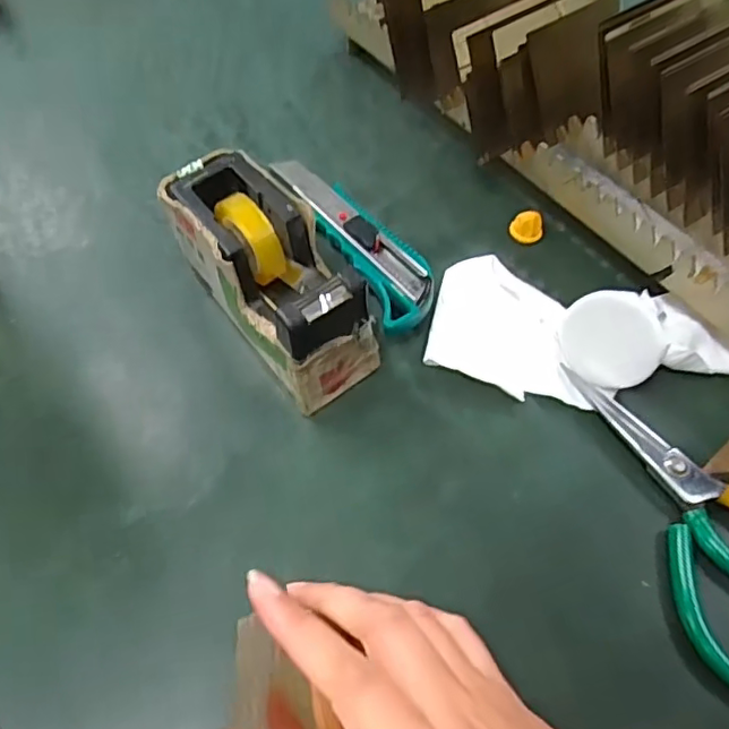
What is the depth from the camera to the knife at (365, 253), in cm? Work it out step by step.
Edge pixels: (296, 160), (415, 329)
Real size across the line of sight ≈ 13.5 cm
Apparent size = √((415 - 296)² + (329 - 160)²) = 207 px
Focal length ≈ 630 px
Depth = focal length · real size / apparent size = 630 · 13.5 / 207 = 41.1 cm
